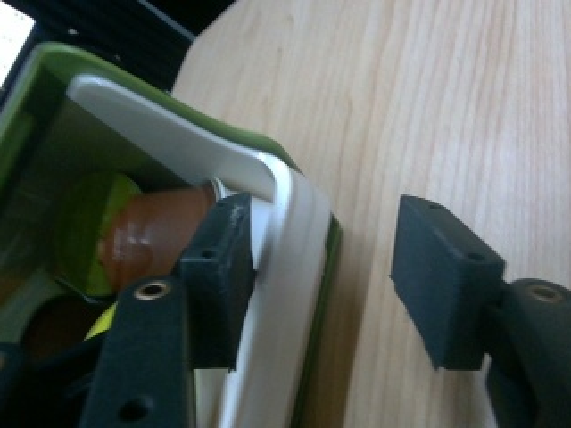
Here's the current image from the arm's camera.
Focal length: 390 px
Which is the far one, the surface at (468,74) or the tray at (291,268)?
Answer:
The surface at (468,74) is more distant.
In this picture, how far from the camera is the surface at (300,120)? Round it.
Answer:
I'd say 25 cm.
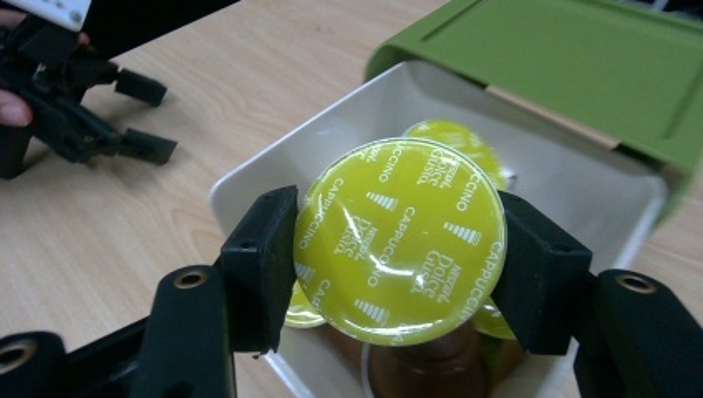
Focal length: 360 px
Which is the far one, the open white box at (579,178) or the surface at (304,29)?
Answer:
The surface at (304,29) is more distant.
In this picture, how far from the camera is the surface at (274,29)? Round it.
Answer:
I'd say 45 cm.
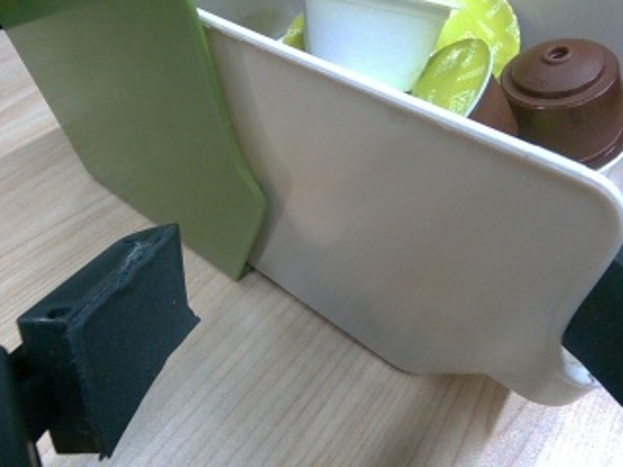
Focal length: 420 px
Which is the far one, the tray wall at (403,224) or the surface at (261,355)?
Answer:
The surface at (261,355) is more distant.
In this picture, how far from the camera is the surface at (442,185)? Round it.
Answer:
I'd say 8 cm.
